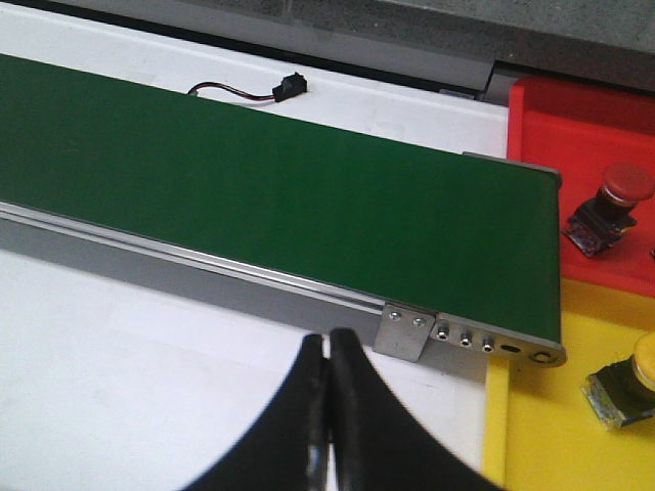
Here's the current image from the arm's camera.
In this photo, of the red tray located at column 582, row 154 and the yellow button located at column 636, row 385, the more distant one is the red tray.
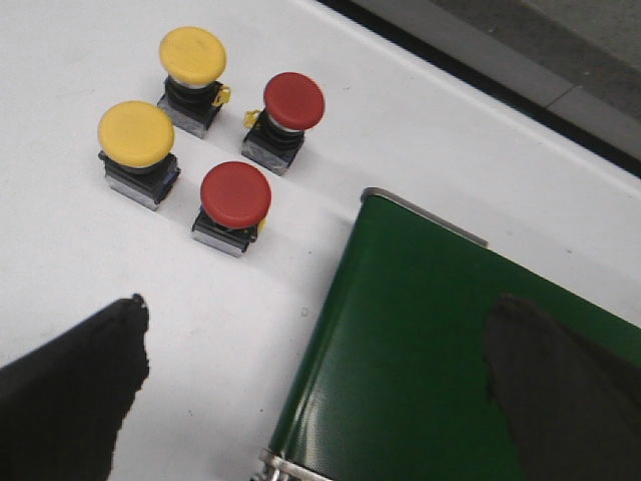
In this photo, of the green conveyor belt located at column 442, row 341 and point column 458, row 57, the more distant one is point column 458, row 57.
